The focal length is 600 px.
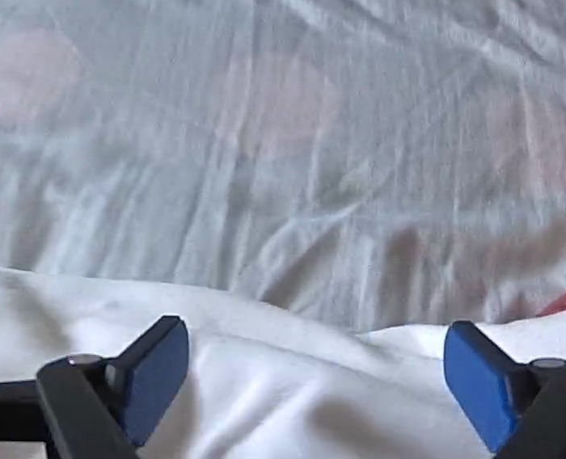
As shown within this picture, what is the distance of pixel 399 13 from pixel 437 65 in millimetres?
49

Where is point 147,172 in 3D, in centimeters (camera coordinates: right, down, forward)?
(-6.8, -2.8, 29.9)

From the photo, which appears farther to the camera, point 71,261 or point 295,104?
point 295,104

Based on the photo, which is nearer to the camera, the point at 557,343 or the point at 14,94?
the point at 557,343

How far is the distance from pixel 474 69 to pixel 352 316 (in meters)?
0.180

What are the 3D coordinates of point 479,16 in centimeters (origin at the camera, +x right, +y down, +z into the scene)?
(13.1, -14.2, 37.5)

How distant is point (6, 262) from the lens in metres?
0.271

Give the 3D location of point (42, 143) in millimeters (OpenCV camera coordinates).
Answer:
(-129, -44, 305)

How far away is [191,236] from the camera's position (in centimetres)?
28.2

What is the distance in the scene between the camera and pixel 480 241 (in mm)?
295

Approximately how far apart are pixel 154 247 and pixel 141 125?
0.075 meters

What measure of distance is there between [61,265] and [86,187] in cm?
4.4

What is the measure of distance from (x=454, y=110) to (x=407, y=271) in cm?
10.9

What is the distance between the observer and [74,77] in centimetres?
32.9

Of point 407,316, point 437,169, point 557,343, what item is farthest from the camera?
point 437,169

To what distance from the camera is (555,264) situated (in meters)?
0.292

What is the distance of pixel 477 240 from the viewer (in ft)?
0.967

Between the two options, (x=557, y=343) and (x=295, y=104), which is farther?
(x=295, y=104)

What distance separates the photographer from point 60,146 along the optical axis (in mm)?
305

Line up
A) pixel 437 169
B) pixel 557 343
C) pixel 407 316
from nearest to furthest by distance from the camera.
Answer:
pixel 557 343
pixel 407 316
pixel 437 169

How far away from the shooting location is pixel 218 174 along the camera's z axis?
0.992ft

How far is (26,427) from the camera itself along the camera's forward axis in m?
0.088

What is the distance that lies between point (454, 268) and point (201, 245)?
12.1 cm
